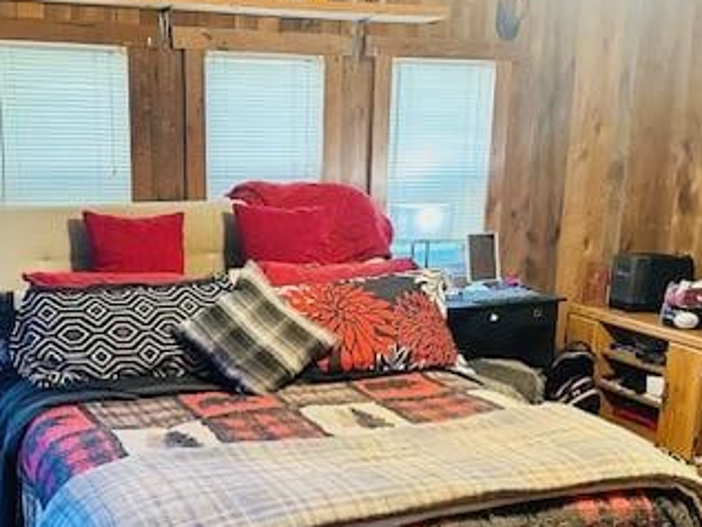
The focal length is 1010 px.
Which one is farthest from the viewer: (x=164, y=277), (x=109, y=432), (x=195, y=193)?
(x=195, y=193)

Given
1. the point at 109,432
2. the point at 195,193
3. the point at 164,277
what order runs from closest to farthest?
the point at 109,432 → the point at 164,277 → the point at 195,193

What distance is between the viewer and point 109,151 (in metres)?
4.02

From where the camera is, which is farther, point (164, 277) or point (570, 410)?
point (164, 277)

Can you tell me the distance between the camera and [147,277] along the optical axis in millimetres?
3524

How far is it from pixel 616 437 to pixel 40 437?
1.53 metres

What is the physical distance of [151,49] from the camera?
4.03m

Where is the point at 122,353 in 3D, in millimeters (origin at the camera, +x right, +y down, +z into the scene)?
(-732, 287, 3190)

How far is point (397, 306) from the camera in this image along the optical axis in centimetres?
351

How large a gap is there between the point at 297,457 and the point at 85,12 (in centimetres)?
229

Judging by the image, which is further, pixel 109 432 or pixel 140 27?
pixel 140 27

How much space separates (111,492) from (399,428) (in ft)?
2.77

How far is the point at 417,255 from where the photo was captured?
4688 mm

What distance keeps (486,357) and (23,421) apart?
2.11 m

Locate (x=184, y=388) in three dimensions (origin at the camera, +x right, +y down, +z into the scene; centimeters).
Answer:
(-52, 39, 312)

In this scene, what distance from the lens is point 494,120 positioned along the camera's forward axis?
4773 mm

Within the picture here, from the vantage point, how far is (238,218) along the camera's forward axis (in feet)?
12.8

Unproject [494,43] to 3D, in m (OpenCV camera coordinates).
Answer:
(0.64, -0.98, 4.71)

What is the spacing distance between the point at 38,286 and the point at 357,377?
1.12 meters

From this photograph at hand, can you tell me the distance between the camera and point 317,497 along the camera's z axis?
2.09 m

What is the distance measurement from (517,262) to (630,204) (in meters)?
0.62

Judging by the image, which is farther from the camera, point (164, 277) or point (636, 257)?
point (636, 257)

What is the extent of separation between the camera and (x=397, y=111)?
15.0 ft
